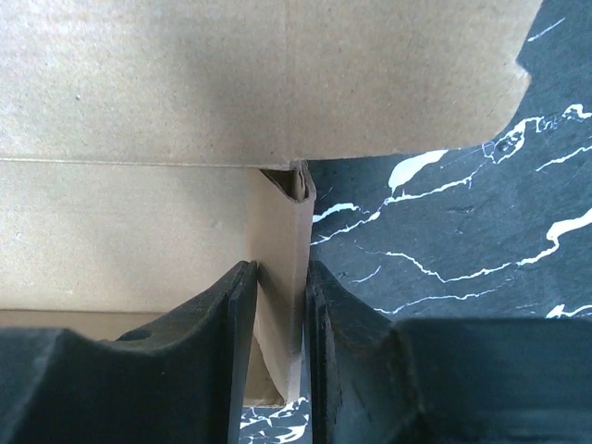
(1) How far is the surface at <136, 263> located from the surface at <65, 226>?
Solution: 33mm
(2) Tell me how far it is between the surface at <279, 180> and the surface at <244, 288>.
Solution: About 35mm apart.
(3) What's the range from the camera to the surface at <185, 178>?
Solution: Its depth is about 145mm.
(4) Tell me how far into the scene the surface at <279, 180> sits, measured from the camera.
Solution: About 115mm.
